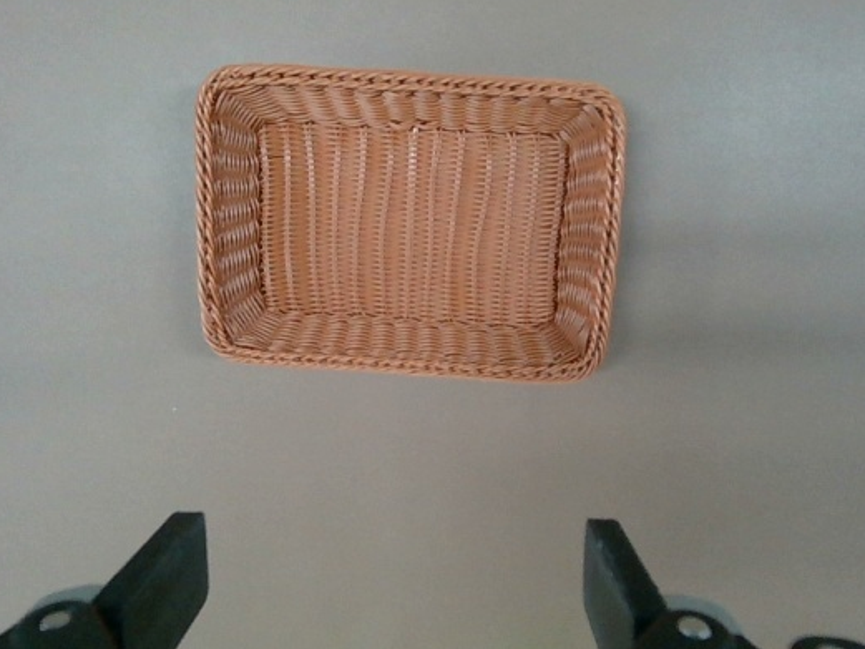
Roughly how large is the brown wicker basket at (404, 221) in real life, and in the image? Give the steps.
Actual size: about 34.5 cm
Edge pixels: (197, 209), (618, 235)
Size in pixels = sqrt((618 - 197)^2 + (235 - 209)^2) = 422 px
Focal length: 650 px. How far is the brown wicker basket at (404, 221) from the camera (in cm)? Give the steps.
Distance from the camera = focal length * actual size / size in pixels = 650 * 34.5 / 422 = 53.1 cm
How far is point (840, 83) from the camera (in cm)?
55.6
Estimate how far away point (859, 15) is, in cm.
54.5
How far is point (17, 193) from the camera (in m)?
0.590
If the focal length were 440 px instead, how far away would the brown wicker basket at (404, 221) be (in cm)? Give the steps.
Distance from the camera = focal length * actual size / size in pixels = 440 * 34.5 / 422 = 36.0 cm
